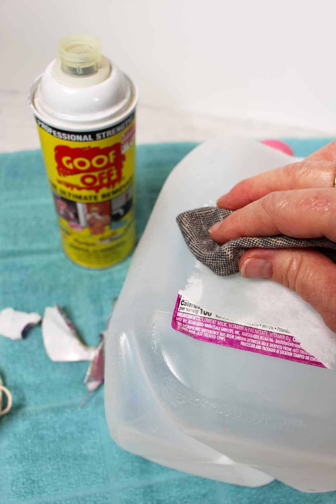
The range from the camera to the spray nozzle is 40.5 cm.
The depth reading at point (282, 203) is 37.1 cm.
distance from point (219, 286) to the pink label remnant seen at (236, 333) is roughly 3.4 cm
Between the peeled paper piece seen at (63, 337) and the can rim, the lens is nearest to the can rim.
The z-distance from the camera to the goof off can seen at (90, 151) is 43.3 cm.
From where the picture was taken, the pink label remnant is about 40.3 cm away.
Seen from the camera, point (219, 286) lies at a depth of 41.8 cm.
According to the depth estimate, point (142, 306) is 41.9 cm from the camera.
